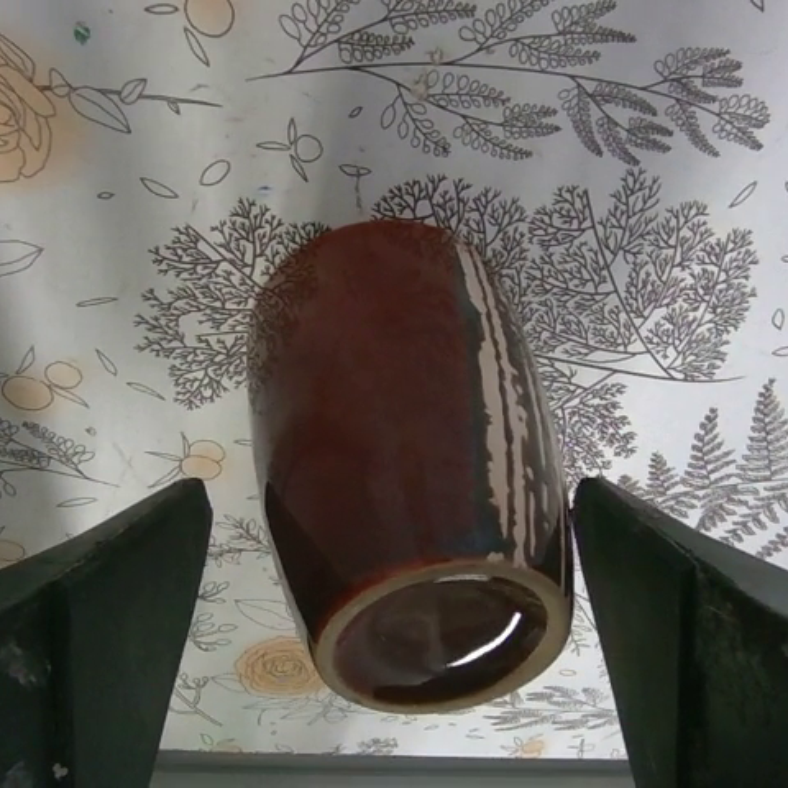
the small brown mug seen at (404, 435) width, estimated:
0.053 m
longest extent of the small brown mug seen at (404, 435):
0.099 m
